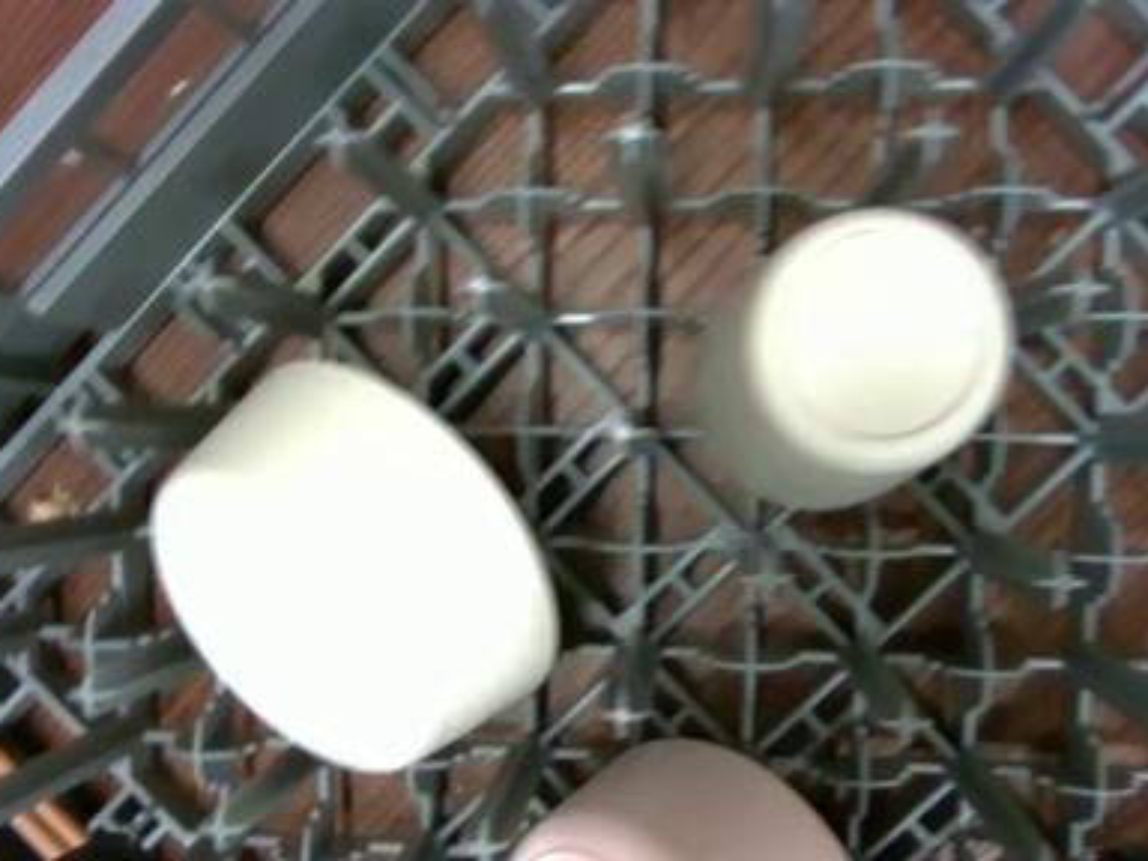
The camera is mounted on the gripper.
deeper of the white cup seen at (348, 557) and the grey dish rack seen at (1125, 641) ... grey dish rack
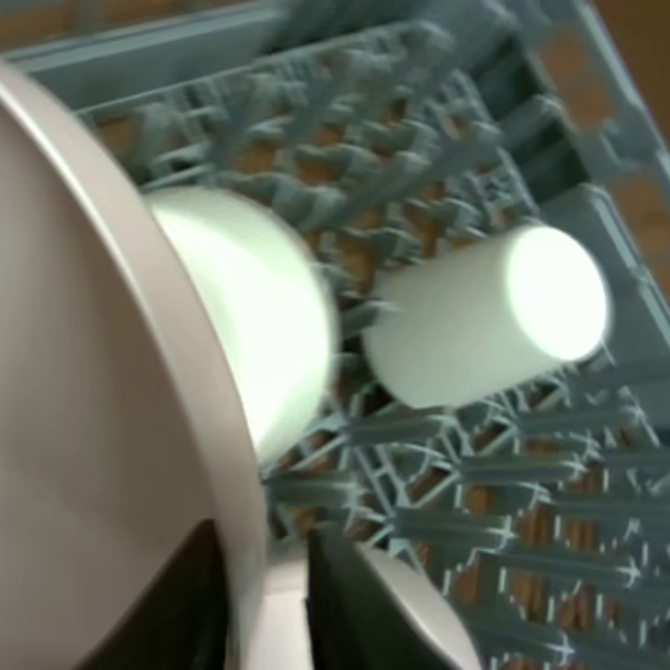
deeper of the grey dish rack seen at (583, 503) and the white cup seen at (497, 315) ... grey dish rack
